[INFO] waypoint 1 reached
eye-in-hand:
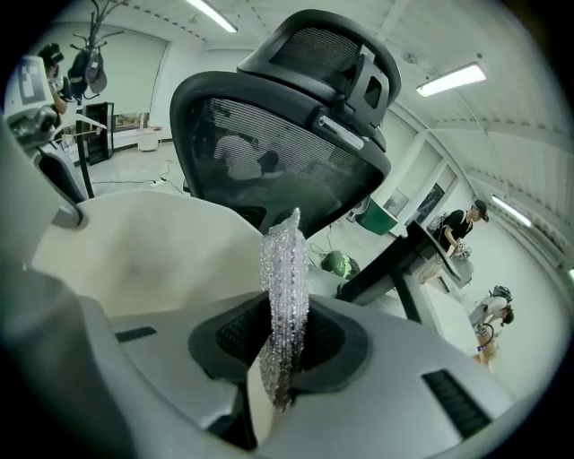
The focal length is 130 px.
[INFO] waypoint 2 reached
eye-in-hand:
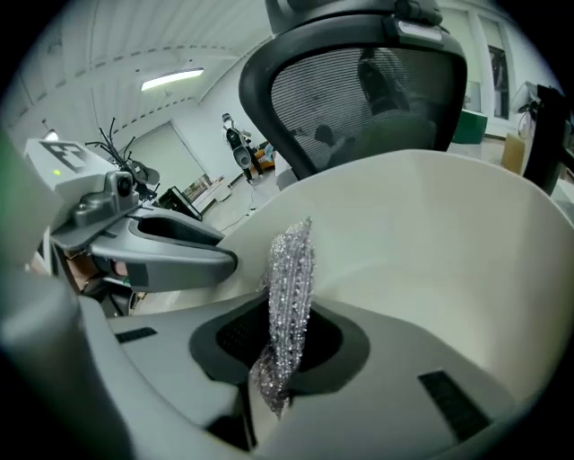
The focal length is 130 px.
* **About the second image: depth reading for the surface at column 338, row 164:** 249 mm
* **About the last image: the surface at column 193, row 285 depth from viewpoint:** 80 mm
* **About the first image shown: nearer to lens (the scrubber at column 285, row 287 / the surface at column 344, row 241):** the scrubber at column 285, row 287
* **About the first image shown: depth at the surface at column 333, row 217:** 457 mm
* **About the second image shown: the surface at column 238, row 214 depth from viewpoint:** 2370 mm
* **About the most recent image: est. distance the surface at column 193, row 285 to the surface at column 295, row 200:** 112 mm
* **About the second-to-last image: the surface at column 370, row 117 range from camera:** 143 mm
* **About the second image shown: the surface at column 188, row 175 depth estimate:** 3002 mm
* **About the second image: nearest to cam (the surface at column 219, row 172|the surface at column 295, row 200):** the surface at column 295, row 200
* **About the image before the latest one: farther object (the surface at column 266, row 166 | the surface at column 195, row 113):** the surface at column 266, row 166
